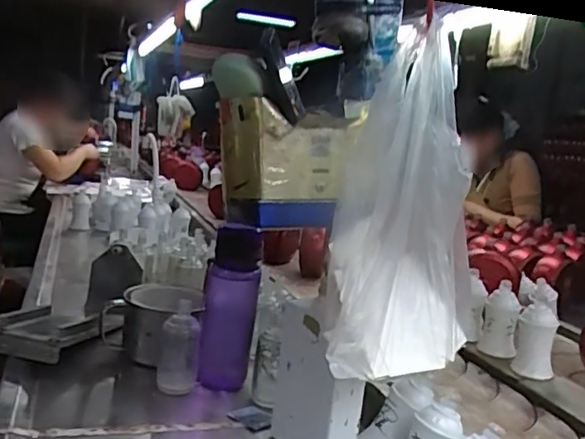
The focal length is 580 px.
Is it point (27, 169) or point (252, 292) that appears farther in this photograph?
point (27, 169)

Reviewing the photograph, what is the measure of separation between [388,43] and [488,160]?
4.945ft

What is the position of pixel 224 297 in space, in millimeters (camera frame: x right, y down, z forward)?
(-98, 113, 838)

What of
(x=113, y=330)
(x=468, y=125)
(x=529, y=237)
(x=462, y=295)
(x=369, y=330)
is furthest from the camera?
(x=468, y=125)

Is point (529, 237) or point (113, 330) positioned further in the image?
point (529, 237)

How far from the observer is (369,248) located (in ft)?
1.761

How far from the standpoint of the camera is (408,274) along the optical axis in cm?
53.2

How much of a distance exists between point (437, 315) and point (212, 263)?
13.62 inches

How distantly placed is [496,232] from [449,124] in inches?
48.20

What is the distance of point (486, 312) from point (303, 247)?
1.617 feet

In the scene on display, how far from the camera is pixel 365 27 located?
26.50 inches

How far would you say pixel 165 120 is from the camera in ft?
7.367

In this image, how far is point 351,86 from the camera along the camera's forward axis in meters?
0.697

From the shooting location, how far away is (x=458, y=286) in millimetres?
610

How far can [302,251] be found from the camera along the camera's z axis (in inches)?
53.76

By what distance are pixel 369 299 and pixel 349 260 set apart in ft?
0.223

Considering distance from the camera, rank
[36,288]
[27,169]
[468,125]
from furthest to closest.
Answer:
1. [27,169]
2. [468,125]
3. [36,288]

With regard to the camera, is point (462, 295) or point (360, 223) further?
point (462, 295)

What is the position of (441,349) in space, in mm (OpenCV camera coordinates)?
(146, 128, 574)

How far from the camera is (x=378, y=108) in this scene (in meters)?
0.554

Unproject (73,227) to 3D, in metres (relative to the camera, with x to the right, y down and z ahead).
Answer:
(-0.673, 0.024, 1.790)

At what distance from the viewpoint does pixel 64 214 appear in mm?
2147

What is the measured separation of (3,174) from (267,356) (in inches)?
85.06
